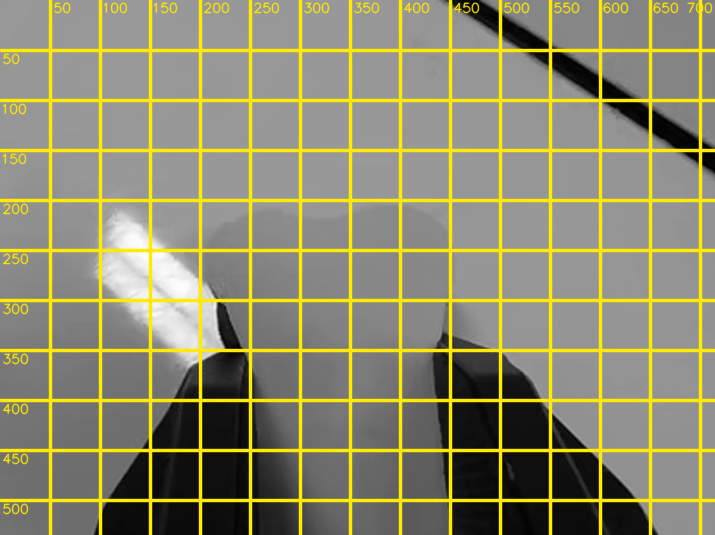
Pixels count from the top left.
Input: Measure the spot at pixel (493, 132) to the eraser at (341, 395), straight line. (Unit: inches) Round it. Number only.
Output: 3
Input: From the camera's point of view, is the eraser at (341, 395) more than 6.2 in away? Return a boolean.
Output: false
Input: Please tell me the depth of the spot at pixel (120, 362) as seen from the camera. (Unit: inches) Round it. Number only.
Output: 5
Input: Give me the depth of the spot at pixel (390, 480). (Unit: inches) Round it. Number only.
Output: 3
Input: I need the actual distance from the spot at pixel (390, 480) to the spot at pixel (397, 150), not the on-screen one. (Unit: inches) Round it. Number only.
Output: 3
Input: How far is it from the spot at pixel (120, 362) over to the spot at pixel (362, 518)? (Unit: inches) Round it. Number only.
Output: 2
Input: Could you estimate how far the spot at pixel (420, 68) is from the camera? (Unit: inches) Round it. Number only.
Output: 6
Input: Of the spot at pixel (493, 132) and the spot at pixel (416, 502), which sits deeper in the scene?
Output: spot at pixel (493, 132)
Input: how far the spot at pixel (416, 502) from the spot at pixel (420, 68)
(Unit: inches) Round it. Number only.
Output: 4
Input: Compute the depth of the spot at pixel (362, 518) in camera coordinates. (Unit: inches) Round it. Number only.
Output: 3
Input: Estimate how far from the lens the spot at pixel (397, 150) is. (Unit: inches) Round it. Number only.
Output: 5
